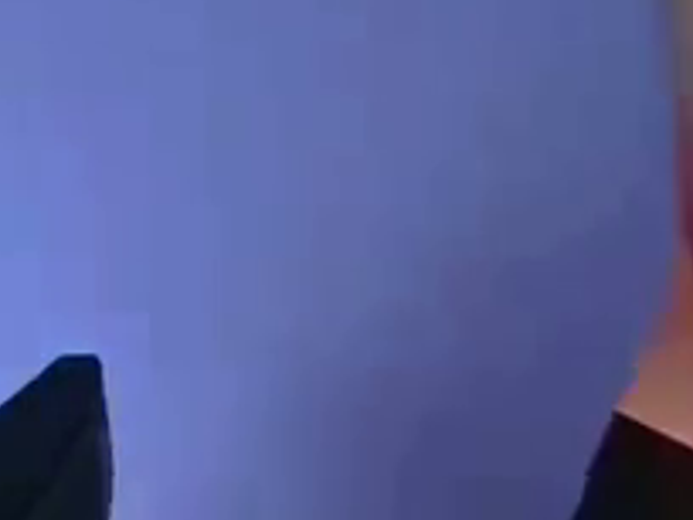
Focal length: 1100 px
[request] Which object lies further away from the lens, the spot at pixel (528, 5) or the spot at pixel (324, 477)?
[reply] The spot at pixel (324, 477).
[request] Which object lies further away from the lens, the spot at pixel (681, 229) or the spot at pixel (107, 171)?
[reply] The spot at pixel (107, 171).
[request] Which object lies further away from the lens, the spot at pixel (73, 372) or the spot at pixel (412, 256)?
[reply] The spot at pixel (412, 256).
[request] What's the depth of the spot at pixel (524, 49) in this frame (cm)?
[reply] Approx. 11.2 cm.
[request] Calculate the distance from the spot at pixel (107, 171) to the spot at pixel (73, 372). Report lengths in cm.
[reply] Approx. 5.4 cm.
